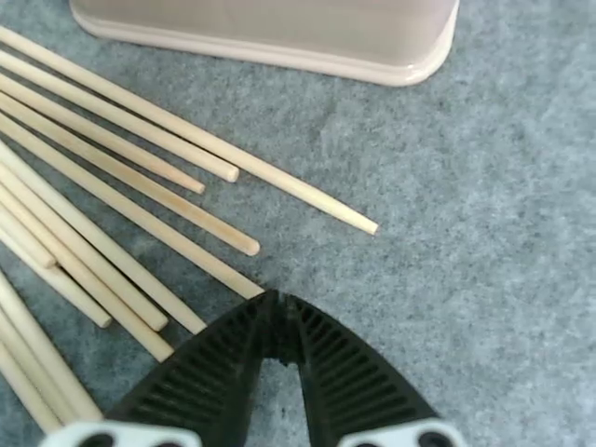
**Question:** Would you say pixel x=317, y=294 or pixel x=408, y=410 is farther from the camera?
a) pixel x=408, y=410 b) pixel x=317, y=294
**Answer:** b) pixel x=317, y=294

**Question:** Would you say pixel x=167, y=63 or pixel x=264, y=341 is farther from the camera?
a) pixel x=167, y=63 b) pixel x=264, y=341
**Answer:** a) pixel x=167, y=63

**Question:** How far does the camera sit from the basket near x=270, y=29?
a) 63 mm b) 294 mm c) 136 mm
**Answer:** c) 136 mm

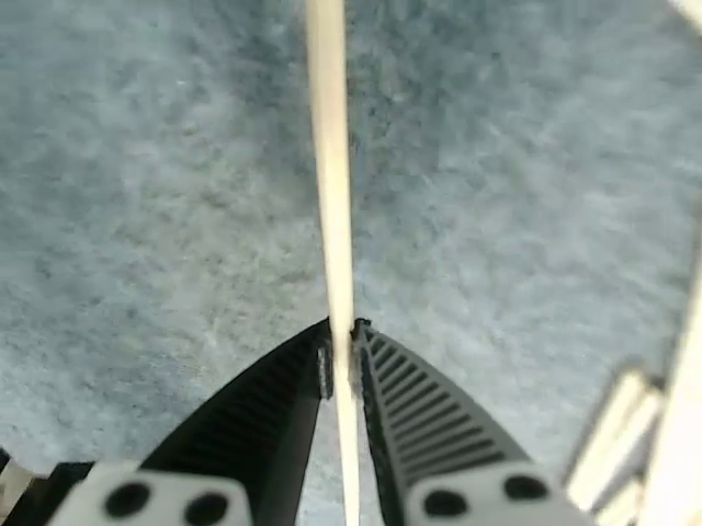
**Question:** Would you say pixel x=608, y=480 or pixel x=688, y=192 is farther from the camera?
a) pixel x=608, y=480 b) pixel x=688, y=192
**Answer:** a) pixel x=608, y=480

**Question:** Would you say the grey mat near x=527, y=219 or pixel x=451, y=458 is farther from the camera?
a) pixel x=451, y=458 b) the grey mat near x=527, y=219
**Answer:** b) the grey mat near x=527, y=219

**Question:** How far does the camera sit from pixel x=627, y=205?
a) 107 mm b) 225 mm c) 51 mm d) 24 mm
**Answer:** a) 107 mm

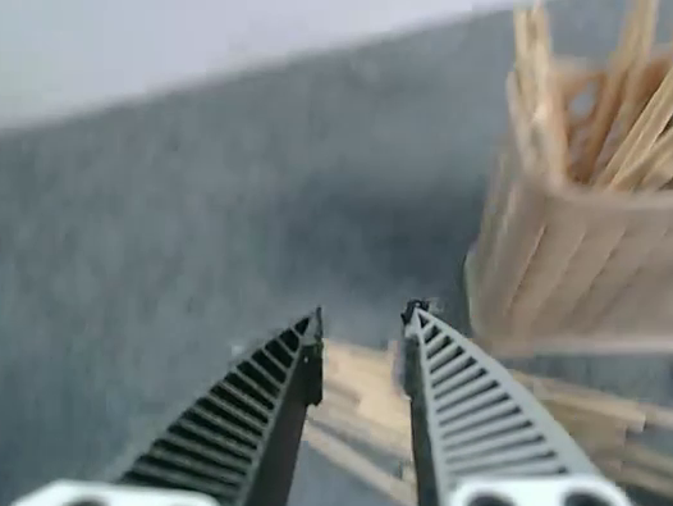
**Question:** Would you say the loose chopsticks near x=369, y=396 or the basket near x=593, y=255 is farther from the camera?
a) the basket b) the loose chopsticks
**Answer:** b) the loose chopsticks

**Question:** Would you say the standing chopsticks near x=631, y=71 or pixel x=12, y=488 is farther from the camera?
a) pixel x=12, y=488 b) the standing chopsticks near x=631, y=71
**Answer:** a) pixel x=12, y=488

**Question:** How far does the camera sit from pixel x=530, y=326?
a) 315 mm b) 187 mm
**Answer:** a) 315 mm

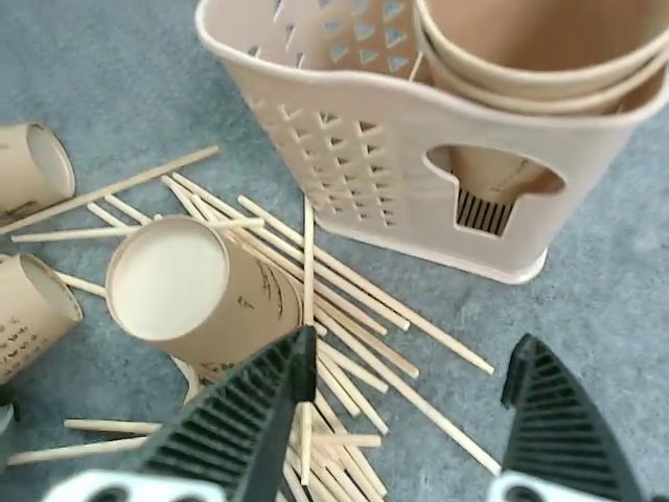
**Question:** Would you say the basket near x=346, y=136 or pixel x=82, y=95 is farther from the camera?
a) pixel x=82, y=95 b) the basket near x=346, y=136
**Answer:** a) pixel x=82, y=95

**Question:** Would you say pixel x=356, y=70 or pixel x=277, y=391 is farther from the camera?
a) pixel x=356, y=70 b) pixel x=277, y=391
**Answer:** a) pixel x=356, y=70

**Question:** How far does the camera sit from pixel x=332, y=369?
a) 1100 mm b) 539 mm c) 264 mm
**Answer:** c) 264 mm

